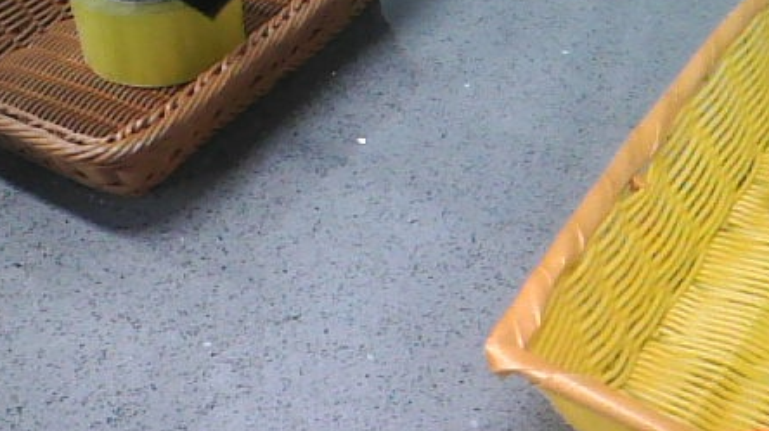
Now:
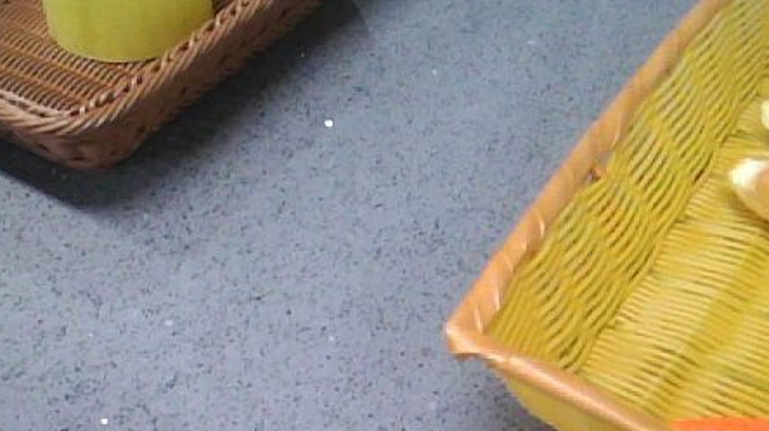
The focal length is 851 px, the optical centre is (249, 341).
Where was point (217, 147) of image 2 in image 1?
[251, 168]
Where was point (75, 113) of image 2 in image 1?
[112, 140]
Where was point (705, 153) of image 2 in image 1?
[747, 159]
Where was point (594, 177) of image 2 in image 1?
[634, 187]
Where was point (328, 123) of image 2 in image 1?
[361, 141]
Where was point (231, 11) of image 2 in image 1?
[262, 33]
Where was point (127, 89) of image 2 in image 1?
[162, 114]
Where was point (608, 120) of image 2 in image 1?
[646, 128]
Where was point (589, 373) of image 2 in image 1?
[634, 386]
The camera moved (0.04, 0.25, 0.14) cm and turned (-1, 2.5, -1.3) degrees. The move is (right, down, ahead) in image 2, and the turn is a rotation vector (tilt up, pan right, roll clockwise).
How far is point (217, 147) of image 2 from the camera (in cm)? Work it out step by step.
Same point in image 1: (251, 168)
Lens distortion: small
Without the rotation = (251, 168) rotated by (1, -2.5, 1.3) degrees = (218, 152)
Parallax in y = 152 - 147 = 5 px, too small to triangulate
Depth by eye ~ 49.9 cm
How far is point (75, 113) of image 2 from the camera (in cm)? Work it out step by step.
Same point in image 1: (112, 140)
Lens distortion: small
Without the rotation = (112, 140) rotated by (1, -2.5, 1.3) degrees = (78, 119)
Parallax in y = 119 - 113 = 6 px, too small to triangulate
Depth by eye ~ 41.8 cm
